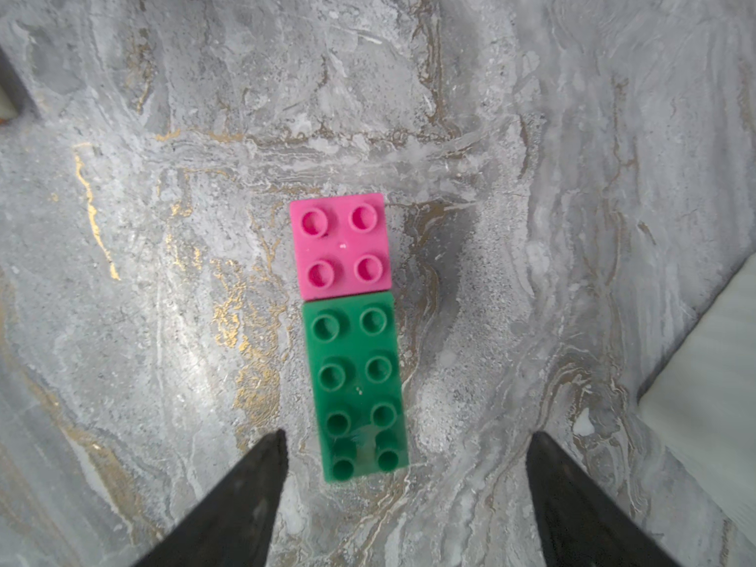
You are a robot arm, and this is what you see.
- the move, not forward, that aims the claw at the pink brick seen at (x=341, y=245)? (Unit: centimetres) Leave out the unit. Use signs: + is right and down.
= [-2.4, -4.3]
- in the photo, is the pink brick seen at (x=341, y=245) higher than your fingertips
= yes
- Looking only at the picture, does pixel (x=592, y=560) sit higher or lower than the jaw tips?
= lower
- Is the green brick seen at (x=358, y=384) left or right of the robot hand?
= left
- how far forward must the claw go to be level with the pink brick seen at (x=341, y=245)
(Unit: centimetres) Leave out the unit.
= 4.1
